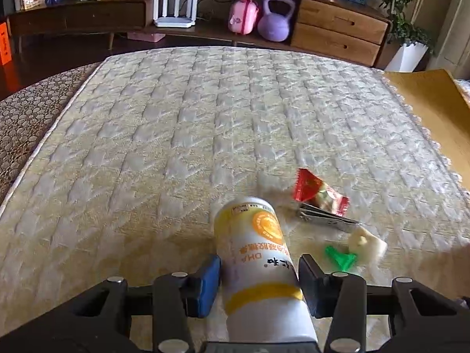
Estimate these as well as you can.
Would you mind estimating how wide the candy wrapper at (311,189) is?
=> 2.2 centimetres
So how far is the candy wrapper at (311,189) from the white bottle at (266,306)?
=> About 15.2 centimetres apart.
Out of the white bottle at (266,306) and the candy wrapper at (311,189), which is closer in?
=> The white bottle is the nearer one.
